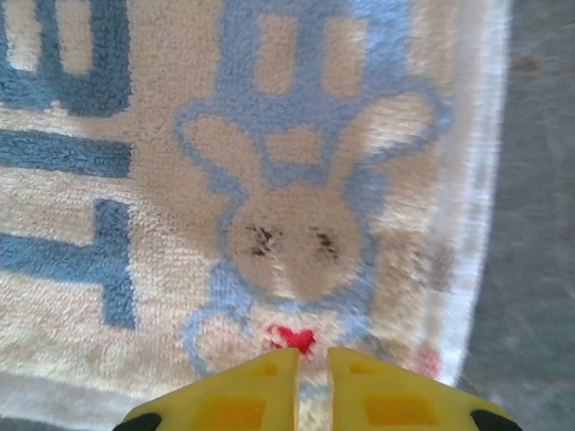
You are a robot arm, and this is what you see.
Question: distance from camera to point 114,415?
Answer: roughly 12.4 cm

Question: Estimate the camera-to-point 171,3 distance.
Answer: roughly 9.9 cm

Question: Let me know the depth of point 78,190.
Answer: roughly 11.2 cm

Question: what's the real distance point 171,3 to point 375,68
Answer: roughly 5.1 cm

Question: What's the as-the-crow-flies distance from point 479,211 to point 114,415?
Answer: roughly 11.6 cm

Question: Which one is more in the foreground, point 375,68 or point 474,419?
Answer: point 474,419

